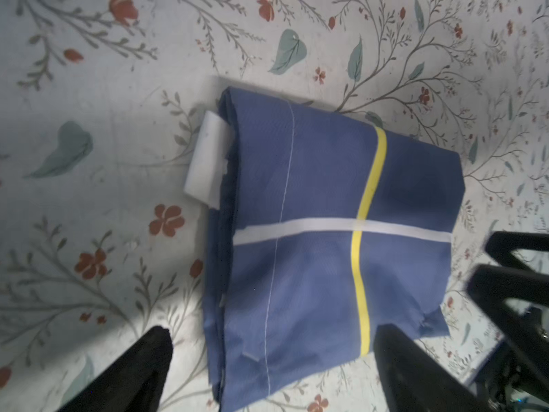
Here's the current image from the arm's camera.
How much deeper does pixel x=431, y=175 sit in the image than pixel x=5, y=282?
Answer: 9.1 centimetres
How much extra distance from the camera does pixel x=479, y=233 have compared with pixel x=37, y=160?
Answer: 18.8 centimetres
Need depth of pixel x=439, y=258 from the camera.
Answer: 19.5 centimetres
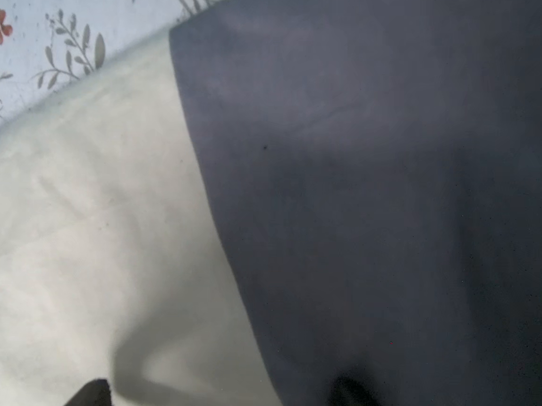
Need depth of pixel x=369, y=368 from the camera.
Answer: 9.8 centimetres
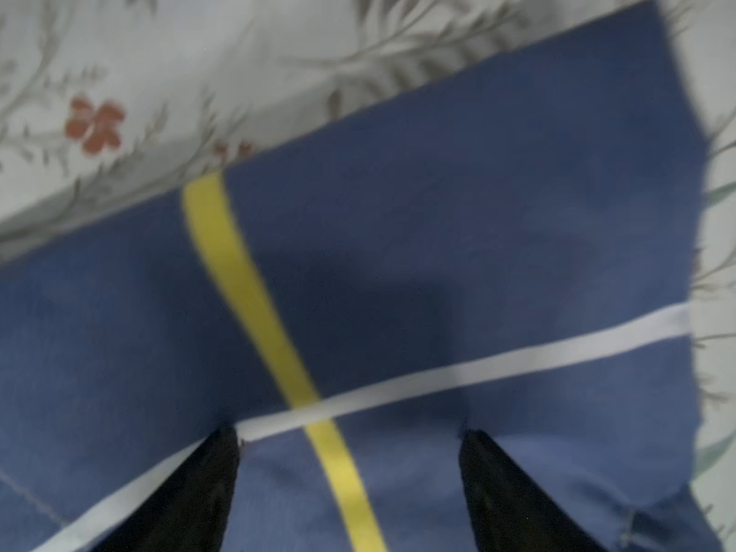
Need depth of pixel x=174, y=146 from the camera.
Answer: 8.7 centimetres
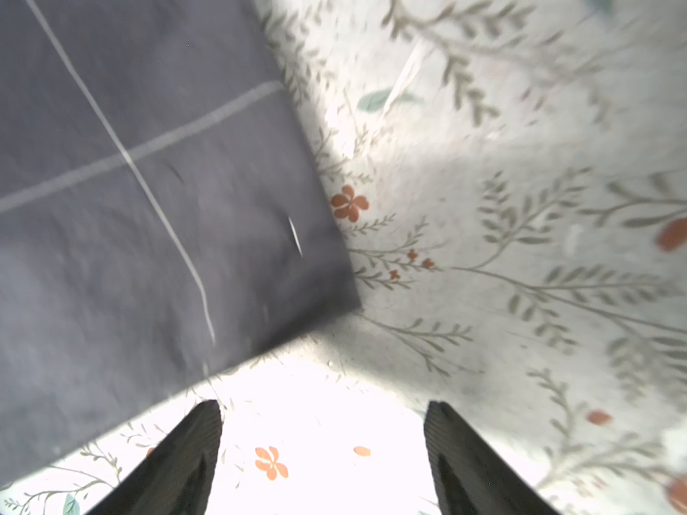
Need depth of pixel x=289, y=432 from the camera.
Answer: 13.8 centimetres
